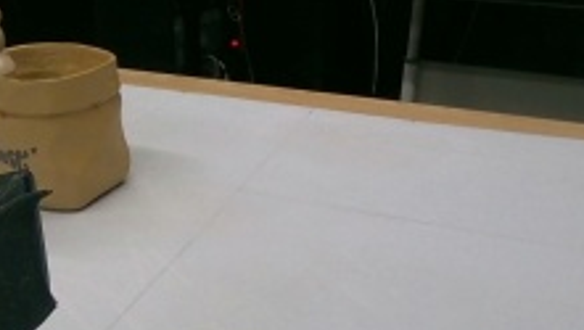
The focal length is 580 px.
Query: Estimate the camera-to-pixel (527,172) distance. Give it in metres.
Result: 0.371 meters from the camera.
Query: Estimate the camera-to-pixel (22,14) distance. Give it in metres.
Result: 1.450 meters from the camera.
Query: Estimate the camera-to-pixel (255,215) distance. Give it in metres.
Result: 0.318 meters from the camera.
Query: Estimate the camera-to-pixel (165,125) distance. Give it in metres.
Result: 0.434 meters from the camera.
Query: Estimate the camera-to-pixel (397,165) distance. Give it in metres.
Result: 0.379 meters from the camera.
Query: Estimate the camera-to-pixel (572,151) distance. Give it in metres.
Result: 0.401 meters from the camera.
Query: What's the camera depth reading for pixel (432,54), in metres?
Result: Pixel (432,54) sits about 1.824 meters away.
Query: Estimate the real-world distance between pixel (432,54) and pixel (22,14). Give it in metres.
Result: Looks like 1.190 meters.
